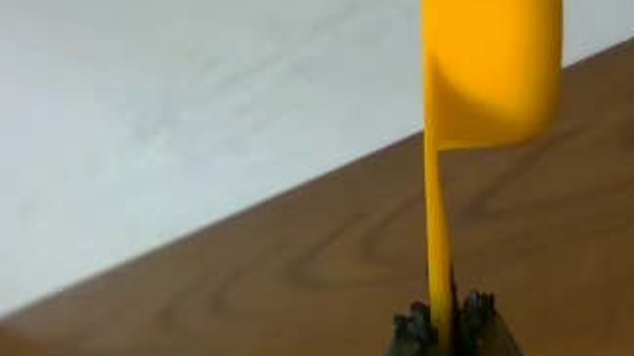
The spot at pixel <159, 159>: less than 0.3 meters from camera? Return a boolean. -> false
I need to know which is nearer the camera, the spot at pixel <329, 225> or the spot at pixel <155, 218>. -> The nearer one is the spot at pixel <329, 225>.
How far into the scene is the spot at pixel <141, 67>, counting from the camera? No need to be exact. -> Estimated at 0.57 meters.
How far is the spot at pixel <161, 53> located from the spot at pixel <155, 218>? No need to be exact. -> Best guess: 0.26 meters.
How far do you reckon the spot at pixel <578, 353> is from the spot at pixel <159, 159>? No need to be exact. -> It's about 0.45 meters.
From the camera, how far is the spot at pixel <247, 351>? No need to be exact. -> It's about 0.59 meters away.
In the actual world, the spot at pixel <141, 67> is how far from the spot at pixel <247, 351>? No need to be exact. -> About 0.26 meters, straight-line.
